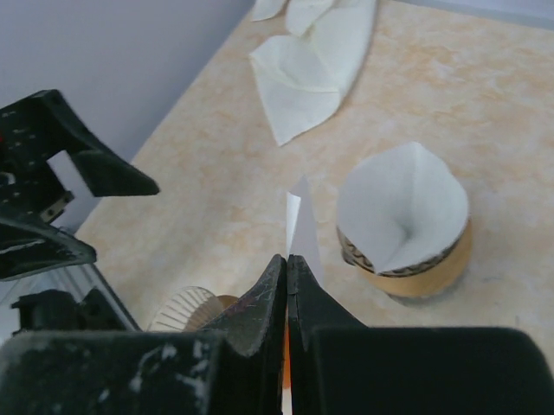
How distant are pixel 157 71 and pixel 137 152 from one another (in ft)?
0.604

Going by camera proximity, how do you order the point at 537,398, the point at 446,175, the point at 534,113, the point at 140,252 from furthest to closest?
the point at 140,252 → the point at 534,113 → the point at 446,175 → the point at 537,398

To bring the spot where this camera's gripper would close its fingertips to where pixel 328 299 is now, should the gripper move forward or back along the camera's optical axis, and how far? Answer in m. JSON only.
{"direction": "back", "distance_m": 0.053}

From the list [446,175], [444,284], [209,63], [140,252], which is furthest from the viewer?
[209,63]

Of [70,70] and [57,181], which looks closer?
[57,181]

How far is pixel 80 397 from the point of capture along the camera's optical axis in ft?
0.101

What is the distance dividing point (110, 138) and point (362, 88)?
0.537 meters

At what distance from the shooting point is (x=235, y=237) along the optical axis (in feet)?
1.967

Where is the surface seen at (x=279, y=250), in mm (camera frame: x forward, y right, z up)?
(553, 4, -63)

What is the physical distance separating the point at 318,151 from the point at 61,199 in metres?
0.365

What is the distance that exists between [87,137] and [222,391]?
0.348 metres

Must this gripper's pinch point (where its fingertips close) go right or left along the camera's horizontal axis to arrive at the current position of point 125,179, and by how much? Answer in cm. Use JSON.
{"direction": "left", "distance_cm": 13.9}

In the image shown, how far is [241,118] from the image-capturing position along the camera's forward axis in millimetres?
701

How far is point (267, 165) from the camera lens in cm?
62.5

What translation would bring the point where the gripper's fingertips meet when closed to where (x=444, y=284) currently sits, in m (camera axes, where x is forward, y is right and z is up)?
(0.184, 0.148, -0.050)

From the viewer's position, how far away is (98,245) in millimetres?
749

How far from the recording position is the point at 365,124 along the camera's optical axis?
22.29 inches

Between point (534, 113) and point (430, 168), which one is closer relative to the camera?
point (430, 168)

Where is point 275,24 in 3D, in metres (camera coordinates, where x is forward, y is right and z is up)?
(0.763, -0.002, 0.373)

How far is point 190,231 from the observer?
0.649 meters

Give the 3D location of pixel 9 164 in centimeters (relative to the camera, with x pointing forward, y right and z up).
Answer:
(30.4, -20.9, 3.4)

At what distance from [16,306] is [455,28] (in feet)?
2.460

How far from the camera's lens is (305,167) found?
1.929 feet

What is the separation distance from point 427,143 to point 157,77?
1.924 feet

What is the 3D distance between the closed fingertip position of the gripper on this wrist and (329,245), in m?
0.375

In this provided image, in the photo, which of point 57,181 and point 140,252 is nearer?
point 57,181

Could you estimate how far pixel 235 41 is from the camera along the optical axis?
0.807 meters
